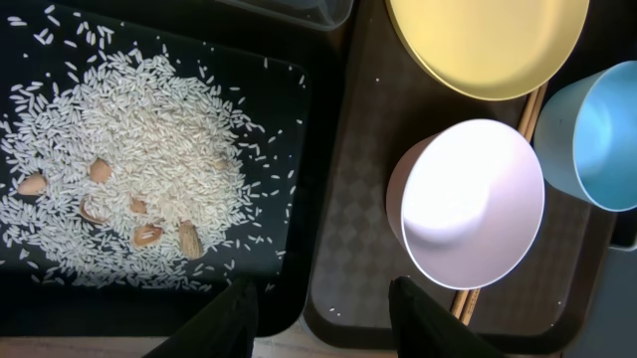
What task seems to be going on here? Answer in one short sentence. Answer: The gripper seems to be handling a cup or bowl on a tray.
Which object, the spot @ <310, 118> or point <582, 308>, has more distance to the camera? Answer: The more distant is point <582, 308>.
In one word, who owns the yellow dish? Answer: Unknown
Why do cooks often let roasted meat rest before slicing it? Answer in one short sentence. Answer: Resting helps the meat keep more of its juices when it is cut.
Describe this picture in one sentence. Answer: A dark gripper is at the bottom of the view, with a black tray of scattered rice and a few brown pieces on the left, and a brown tray with pink, yellow and blue dishes and wooden sticks on the right.
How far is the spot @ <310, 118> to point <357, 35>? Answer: Somewhere around 2.8 inches.
